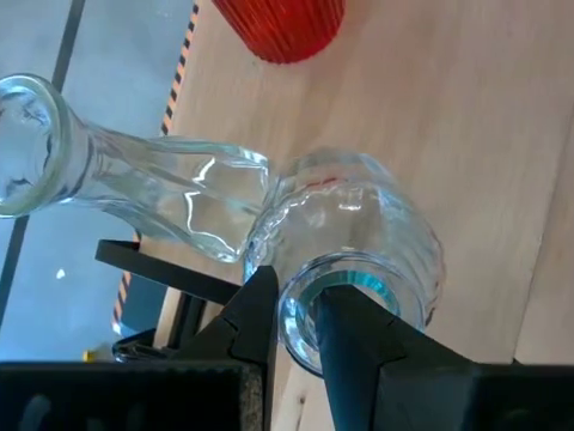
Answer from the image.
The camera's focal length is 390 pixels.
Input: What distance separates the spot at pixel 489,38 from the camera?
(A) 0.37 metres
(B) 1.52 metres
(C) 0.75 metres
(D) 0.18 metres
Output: (D)
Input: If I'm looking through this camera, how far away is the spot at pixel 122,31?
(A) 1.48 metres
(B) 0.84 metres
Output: (A)
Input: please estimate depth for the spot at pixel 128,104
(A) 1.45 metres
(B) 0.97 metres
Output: (A)
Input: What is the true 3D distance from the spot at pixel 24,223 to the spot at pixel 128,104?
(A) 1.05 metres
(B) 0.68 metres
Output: (B)
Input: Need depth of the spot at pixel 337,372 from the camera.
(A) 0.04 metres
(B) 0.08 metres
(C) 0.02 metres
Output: (B)
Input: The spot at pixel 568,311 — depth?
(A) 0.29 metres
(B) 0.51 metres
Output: (A)
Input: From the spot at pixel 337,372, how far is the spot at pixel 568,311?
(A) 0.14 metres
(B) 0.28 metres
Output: (B)
